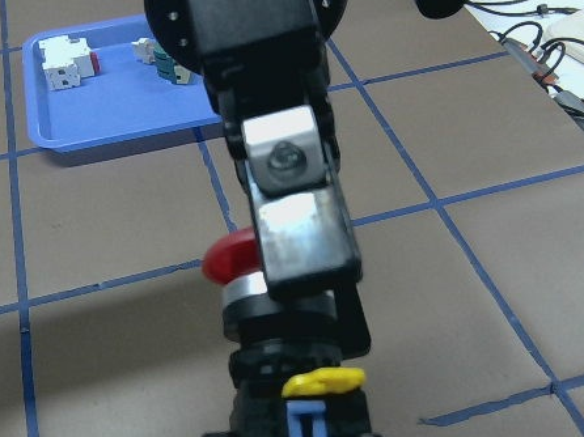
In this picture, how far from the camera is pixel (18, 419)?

53.8 centimeters

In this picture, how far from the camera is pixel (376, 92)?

86.0 centimeters

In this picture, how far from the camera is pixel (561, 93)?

89.3 centimeters

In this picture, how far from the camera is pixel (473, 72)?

89.1 centimeters

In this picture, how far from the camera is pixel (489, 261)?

66.9 centimeters

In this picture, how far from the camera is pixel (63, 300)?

62.5 centimeters

